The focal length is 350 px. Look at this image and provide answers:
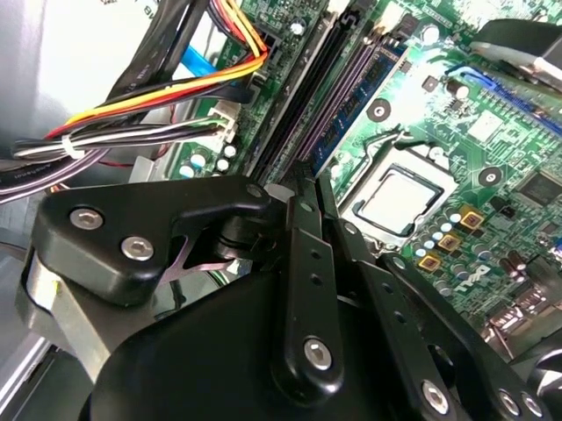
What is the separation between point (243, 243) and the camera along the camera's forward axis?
4.54 inches

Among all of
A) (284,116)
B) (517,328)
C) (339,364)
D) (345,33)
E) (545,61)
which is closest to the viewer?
(339,364)

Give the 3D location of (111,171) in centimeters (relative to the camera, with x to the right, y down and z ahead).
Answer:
(-10.2, -2.2, 21.1)

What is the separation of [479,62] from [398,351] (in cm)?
14.0

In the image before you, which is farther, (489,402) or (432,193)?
(432,193)

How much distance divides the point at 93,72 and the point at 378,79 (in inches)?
5.84

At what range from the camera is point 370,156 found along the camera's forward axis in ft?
0.60

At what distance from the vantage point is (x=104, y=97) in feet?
0.63

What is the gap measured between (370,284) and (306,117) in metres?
0.10

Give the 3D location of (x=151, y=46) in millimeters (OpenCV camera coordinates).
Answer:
(-39, -50, 106)

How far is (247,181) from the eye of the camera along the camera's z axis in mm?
121

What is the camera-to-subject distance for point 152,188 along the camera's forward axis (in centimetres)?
9.4

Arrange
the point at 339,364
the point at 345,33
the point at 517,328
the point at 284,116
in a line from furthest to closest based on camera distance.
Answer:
1. the point at 517,328
2. the point at 284,116
3. the point at 345,33
4. the point at 339,364

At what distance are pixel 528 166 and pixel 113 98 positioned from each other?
20.3 cm

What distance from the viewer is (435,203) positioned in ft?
0.63

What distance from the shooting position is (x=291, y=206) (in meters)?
0.12

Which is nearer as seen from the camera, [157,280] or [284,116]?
[157,280]

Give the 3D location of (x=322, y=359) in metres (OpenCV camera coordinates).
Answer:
(0.008, 0.028, 0.065)

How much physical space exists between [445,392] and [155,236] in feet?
0.23

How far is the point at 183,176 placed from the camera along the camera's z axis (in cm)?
19.5

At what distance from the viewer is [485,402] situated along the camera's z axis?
8.0 centimetres

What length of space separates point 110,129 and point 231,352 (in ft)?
0.33

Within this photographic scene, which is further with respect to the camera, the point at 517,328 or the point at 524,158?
the point at 517,328
